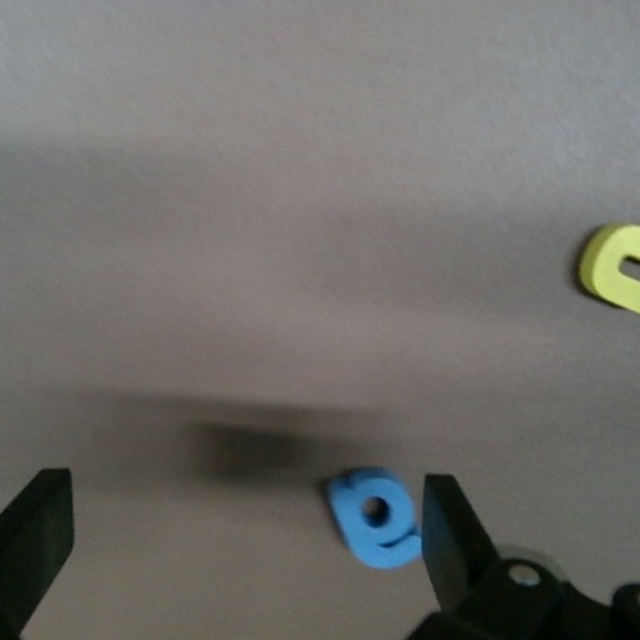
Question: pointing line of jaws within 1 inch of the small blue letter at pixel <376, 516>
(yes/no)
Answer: No.

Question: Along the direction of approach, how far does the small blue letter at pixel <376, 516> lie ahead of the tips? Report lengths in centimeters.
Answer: 2.9 centimeters.

